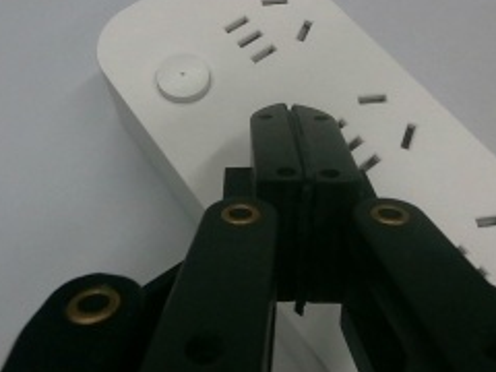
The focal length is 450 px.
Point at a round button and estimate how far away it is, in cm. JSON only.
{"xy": [182, 71], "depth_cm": 11.9}
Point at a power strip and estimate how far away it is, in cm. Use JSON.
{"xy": [238, 42], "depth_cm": 12.6}
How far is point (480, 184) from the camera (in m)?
0.11
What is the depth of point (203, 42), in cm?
12.6
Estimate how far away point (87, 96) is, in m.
0.15
